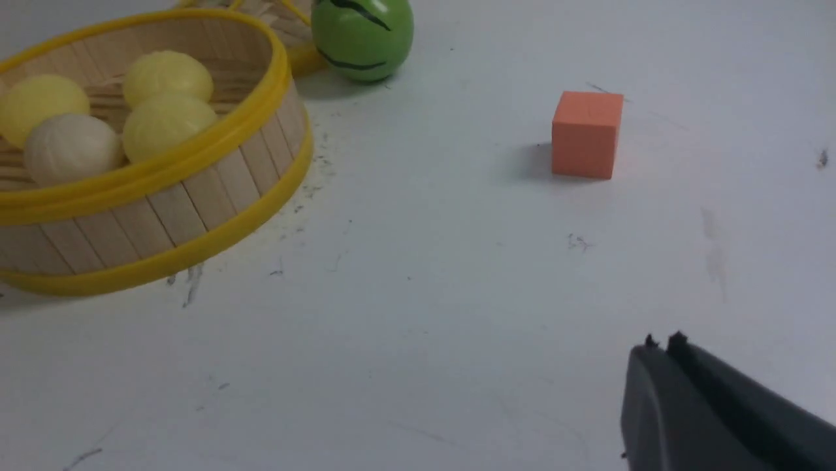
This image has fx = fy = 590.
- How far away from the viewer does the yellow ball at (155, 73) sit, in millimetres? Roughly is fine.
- approx. 388 mm
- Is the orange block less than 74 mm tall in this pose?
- yep
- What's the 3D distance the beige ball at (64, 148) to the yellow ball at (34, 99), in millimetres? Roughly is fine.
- approx. 79 mm
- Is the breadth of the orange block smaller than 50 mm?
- yep
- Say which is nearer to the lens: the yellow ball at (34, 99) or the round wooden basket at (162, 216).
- the round wooden basket
